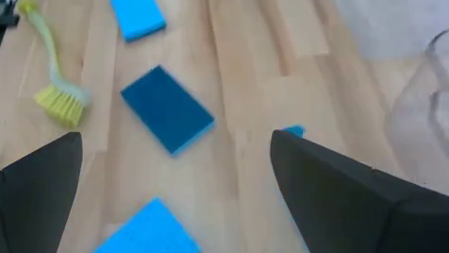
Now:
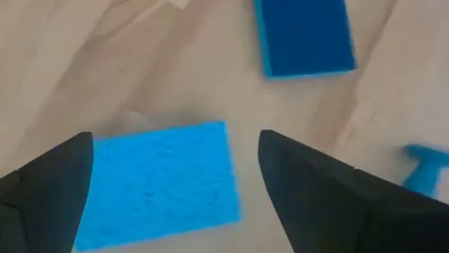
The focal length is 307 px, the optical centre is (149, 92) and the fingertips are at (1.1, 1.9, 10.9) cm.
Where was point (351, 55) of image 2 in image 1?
[207, 113]
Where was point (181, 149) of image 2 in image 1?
[142, 227]
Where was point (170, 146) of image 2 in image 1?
[135, 230]
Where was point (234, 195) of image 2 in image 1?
[187, 235]
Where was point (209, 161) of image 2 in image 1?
[162, 224]
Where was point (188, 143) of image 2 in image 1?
[144, 221]
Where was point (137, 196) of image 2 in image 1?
out of view
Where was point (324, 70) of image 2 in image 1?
[197, 130]
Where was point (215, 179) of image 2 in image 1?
[171, 233]
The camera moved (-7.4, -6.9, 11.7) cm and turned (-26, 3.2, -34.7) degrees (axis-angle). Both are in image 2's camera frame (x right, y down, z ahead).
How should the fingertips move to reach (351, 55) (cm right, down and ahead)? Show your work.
In image 1: (207, 113)
Lens distortion: small
Without the rotation = (207, 113) rotated by (26, -3.2, 34.7) degrees = (212, 4)
Parallax in x = 212 − 351 = -139 px
Pixels from centre = 212 − 149 = 63 px
Depth = (focal length × move right − pixels from centre × move ahead) ÷ parallax = (307 × (-7.4) − 63 × 11.7) ÷ (-139) = (-2271.8 − 737.1) ÷ (-139) = -3008.9 ÷ (-139) = 21.6 cm
Right of the camera = (x − centre x) × depth ÷ focal length = (351 − 149) × 21.6 ÷ 307 = 14.2 cm
Down from the camera = (y − centre y) × depth ÷ focal length = (55 − 92) × 21.6 ÷ 307 = -2.6 cm
Offset = (right, down, depth) − fingertips = (14.2, -2.6, 21.6) − (1.1, 1.9, 10.9) = (13.1, -4.5, 10.7) cm
Would closing now pinch that exact spot? no
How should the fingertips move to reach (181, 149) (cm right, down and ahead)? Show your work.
In image 1: (142, 227)
Lens distortion: small
Without the rotation = (142, 227) rotated by (26, -3.2, 34.7) degrees = (96, 58)
Parallax in y = 58 − 149 = -91 px
Pixels from centre = 58 − 92 = -34 px
Depth = (focal length × move down − pixels from centre × move ahead) ÷ parallax = (307 × (-6.9) − (-34) × 11.7) ÷ (-91) = (-2118.3 − (-397.8)) ÷ (-91) = -1720.5 ÷ (-91) = 18.9 cm
Right of the camera = (x − centre x) × depth ÷ focal length = (181 − 149) × 18.9 ÷ 307 = 2.0 cm
Down from the camera = (y − centre y) × depth ÷ focal length = (149 − 92) × 18.9 ÷ 307 = 3.5 cm
Offset = (right, down, depth) − fingertips = (2.0, 3.5, 18.9) − (1.1, 1.9, 10.9) = (0.9, 1.6, 8.0) cm
Would closing now pinch that exact spot? no
